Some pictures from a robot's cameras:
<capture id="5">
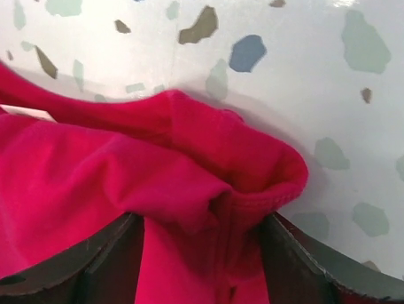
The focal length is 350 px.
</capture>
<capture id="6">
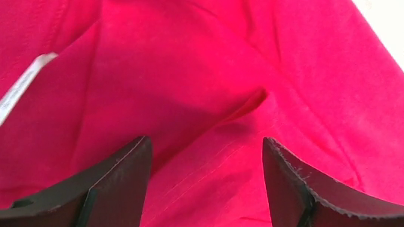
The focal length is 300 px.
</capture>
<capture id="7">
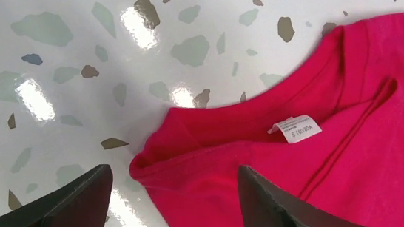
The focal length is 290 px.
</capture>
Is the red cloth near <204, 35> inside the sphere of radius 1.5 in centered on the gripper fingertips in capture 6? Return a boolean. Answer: false
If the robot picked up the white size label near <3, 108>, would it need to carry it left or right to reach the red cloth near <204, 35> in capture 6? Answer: right
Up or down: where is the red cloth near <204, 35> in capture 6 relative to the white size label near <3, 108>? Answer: up
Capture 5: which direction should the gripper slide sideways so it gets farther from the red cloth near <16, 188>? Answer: right
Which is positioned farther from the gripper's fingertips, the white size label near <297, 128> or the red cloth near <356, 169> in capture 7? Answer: the red cloth
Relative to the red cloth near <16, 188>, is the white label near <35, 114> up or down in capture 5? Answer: up
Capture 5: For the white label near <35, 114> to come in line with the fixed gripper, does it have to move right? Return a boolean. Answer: true
